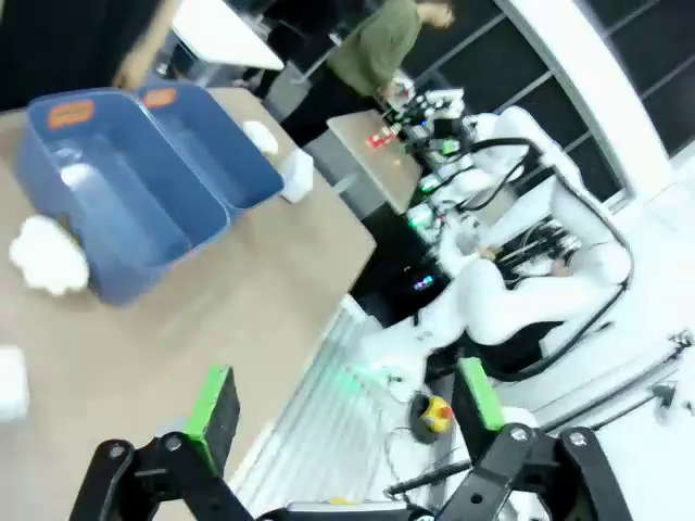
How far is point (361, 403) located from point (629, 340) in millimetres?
2616

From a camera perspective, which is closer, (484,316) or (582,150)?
(484,316)

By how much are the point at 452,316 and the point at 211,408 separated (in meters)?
0.856

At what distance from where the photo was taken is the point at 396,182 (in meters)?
2.133

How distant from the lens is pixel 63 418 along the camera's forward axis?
11.72 inches

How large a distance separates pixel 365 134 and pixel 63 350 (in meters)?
2.094

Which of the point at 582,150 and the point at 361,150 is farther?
the point at 582,150

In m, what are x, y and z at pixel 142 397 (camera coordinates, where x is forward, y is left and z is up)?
(0.385, 0.229, -0.147)

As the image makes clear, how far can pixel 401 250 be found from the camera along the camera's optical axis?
2.080 metres

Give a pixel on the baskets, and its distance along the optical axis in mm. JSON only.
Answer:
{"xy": [121, 173], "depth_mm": 519}

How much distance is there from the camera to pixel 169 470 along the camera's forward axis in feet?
0.289

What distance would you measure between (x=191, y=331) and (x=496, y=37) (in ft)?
14.450

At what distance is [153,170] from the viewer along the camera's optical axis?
52.8cm

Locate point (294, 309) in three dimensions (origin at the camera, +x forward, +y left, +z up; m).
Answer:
(0.683, 0.091, -0.076)

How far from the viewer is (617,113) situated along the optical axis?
334.4 centimetres

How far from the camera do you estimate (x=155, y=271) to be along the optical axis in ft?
1.242

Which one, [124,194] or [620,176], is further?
[620,176]

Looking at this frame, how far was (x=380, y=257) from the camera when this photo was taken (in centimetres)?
217.3
